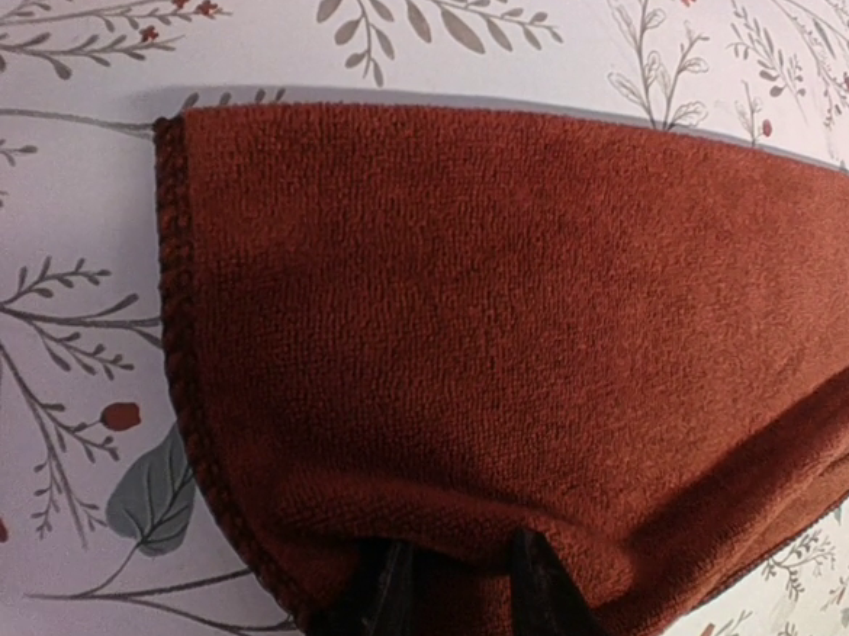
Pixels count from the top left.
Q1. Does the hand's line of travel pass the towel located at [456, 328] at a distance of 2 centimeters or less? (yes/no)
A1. no

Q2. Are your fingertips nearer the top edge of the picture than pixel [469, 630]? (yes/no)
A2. yes

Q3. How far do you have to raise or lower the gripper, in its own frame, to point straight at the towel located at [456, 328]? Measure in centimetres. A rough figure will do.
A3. up 4 centimeters

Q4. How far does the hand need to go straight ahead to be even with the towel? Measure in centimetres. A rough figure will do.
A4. 2 centimeters

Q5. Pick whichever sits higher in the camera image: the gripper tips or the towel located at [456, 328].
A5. the towel located at [456, 328]

